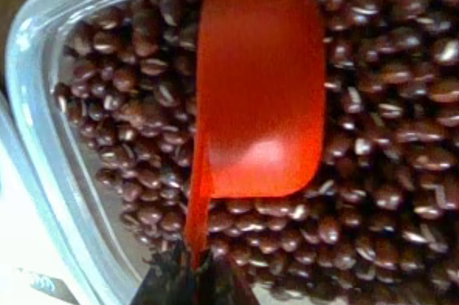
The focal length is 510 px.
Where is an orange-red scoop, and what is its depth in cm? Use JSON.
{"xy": [259, 70], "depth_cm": 10.2}
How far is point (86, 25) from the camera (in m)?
0.126
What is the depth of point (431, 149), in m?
0.101
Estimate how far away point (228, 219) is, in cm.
14.1
